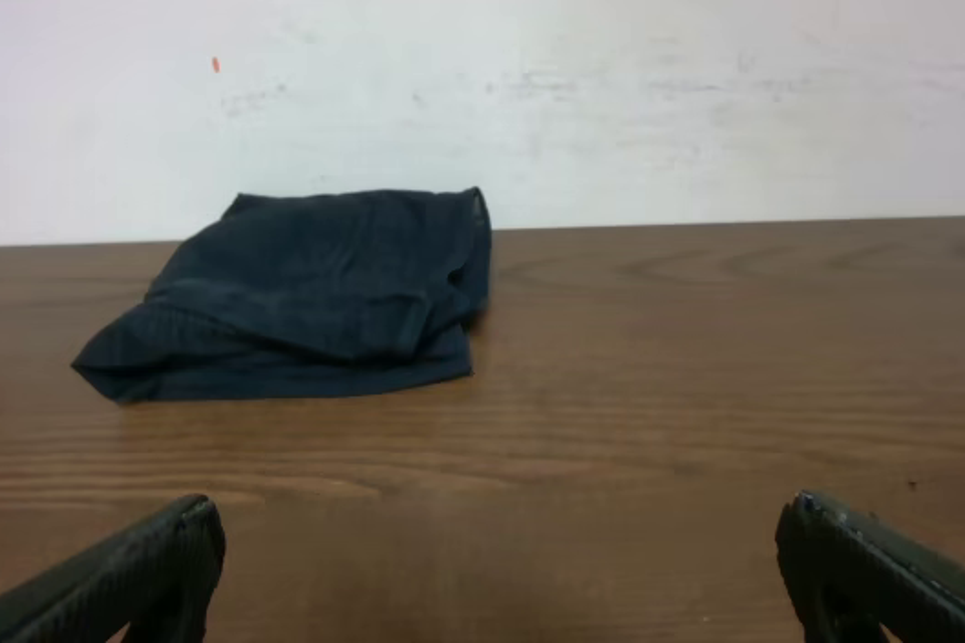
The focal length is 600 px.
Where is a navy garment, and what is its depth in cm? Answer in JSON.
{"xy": [313, 302], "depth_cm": 38.2}
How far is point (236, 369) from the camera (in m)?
0.376
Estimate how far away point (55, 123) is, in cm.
52.9
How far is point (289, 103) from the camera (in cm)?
53.6
